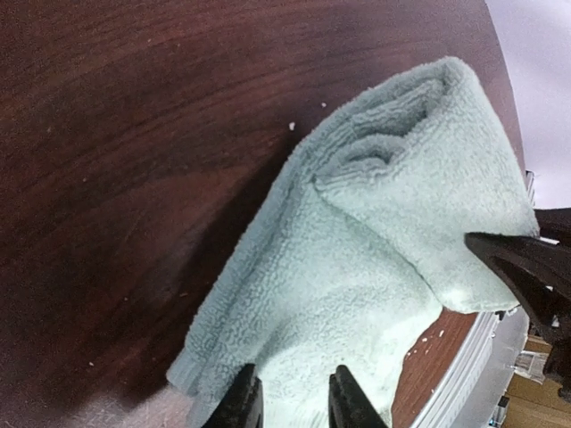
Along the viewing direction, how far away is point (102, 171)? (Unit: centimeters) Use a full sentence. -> The distance from the camera to point (102, 171) is 7.8 centimeters.
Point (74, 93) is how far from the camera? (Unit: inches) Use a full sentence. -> Looking through the camera, point (74, 93) is about 2.7 inches away.
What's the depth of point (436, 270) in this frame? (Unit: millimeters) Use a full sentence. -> Point (436, 270) is at a depth of 140 millimeters.
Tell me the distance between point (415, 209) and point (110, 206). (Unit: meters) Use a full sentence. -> A string stretched from point (415, 209) to point (110, 206) would measure 0.105 meters.
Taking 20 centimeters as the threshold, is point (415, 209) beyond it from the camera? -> Nope.
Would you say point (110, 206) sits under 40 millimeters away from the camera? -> Nope.
